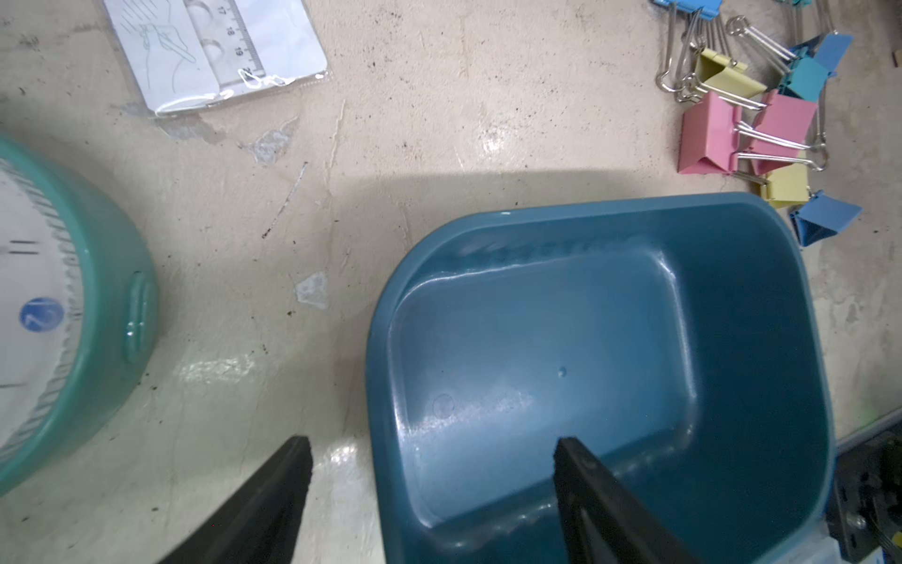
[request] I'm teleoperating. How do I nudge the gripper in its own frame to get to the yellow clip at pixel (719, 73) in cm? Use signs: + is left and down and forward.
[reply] [-20.9, -10.8, 21.2]
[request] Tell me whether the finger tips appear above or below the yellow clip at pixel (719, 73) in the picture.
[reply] below
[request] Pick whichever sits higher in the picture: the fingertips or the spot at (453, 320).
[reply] the spot at (453, 320)
